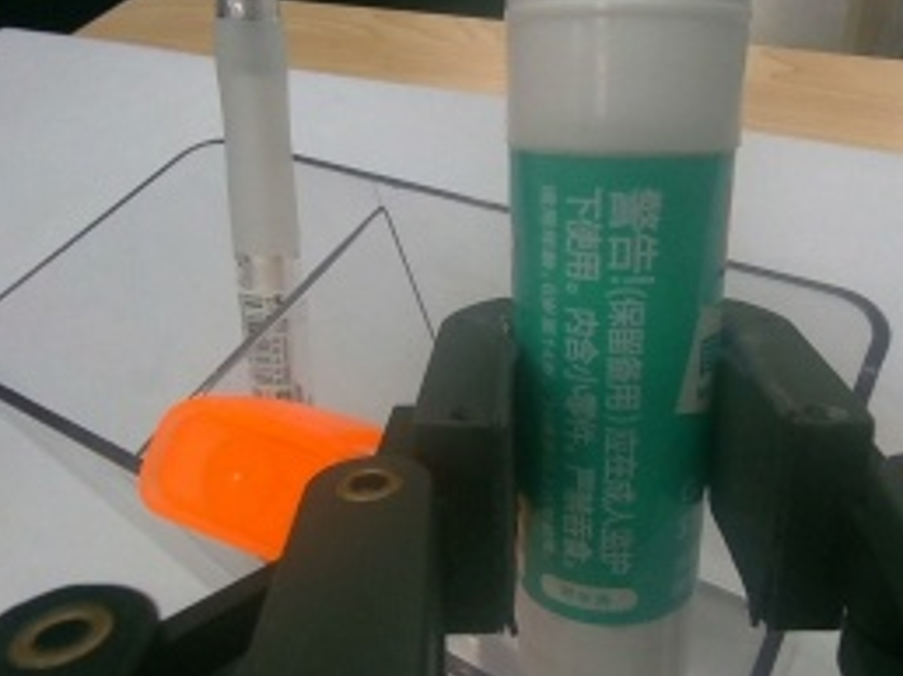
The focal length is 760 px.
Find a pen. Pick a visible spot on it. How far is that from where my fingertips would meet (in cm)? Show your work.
Where the fingertips would meet: pixel (615, 415), depth ≈ 11.2 cm
Pen: pixel (250, 29), depth ≈ 11.6 cm
Forward = object depth - fingertip depth = 11.6 - 11.2 = 0.4 cm
Right of the fingertips ≈ -5.6 cm
Down from the fingertips ≈ -5.9 cm
Straight-line distance = sqrt(forward^2 + right^2 + down^2) = sqrt(0.4^2 + (-5.6)^2 + (-5.9)^2) = 8.1 cm
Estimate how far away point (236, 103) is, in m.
0.121
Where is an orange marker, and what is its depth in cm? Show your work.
Location: (239, 450)
Opposite edges: (223, 541), (282, 399)
Size in the image = sqrt((282 - 223)^2 + (541 - 399)^2) = 154 px
Actual size ≈ 1.7 cm
Distance = focal length * actual size / size in the image = 760 * 1.7 / 154 = 8.4 cm
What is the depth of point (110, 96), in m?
0.391
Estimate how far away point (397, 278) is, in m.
0.140
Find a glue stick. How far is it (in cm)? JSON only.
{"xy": [624, 19], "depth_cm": 7.6}
